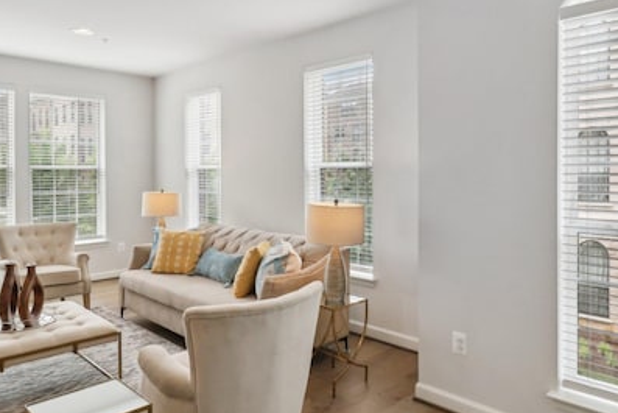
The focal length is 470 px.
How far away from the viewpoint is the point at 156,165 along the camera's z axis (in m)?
6.68

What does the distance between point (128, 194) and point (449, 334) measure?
5.03m

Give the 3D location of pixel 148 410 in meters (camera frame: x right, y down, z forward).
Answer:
(-0.62, 0.80, 1.98)

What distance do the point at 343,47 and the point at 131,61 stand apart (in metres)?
2.93

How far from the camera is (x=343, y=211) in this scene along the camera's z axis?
3.09 m

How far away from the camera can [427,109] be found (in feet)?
9.06

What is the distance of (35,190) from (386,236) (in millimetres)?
4312

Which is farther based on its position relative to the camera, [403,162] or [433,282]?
[403,162]

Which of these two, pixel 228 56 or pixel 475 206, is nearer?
pixel 475 206

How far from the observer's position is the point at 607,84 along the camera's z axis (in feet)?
6.87

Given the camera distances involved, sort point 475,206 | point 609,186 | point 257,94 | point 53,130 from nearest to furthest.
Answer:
1. point 609,186
2. point 475,206
3. point 257,94
4. point 53,130

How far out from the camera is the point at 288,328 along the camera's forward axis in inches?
77.3

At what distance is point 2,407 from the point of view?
3.03 meters

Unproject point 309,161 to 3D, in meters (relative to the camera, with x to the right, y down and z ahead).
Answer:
(0.01, -0.43, 4.47)

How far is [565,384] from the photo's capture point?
2.30 meters

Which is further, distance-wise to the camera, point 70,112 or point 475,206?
point 70,112

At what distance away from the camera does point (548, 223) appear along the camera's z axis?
7.47ft

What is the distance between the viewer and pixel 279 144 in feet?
15.6

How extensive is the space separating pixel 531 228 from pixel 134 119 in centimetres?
557

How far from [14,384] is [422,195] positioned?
2905 mm

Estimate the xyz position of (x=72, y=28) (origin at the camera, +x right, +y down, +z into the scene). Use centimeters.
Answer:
(-214, -162, 441)

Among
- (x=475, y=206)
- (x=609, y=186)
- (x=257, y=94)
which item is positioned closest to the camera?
(x=609, y=186)

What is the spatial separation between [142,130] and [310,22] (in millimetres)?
3411
